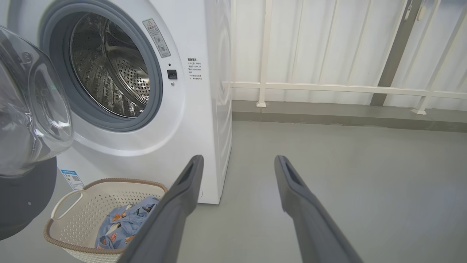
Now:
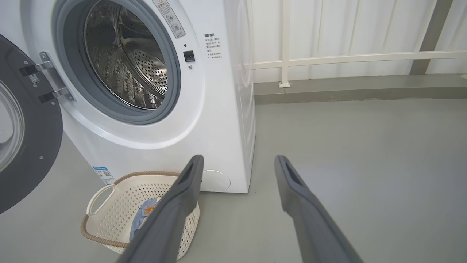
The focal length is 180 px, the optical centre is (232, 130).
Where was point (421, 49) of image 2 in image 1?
[378, 84]
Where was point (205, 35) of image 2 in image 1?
[188, 59]
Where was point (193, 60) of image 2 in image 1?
[175, 78]
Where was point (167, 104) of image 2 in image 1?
[147, 114]
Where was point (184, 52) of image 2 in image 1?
[168, 70]
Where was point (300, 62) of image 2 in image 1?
[276, 85]
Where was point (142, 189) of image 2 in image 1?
[112, 196]
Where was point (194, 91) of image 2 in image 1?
[174, 105]
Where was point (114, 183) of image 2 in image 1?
[83, 188]
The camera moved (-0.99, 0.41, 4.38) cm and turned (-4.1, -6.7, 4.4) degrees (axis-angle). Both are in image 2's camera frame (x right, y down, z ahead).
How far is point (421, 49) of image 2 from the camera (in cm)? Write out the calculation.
Match in image 1: (378, 84)
Lens distortion: too large to triangulate
Depth ≈ 94.7 cm
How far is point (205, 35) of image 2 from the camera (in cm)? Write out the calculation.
Match in image 1: (188, 59)
Lens distortion: small
Corrected for the turn = (188, 59) rotated by (4.1, 6.7, -4.4) degrees = (203, 48)
Shift in y = 48 - 35 = 13 px
Pixels from centre = 48 - 130 = -82 px
Depth = (focal length × move down - pixels from centre × move ahead) / shift = (180 × 0.41 - (-82) × 4.38) / 13 = (73.8 - (-359.16)) / 13 = 432.96 / 13 = 33.3 cm
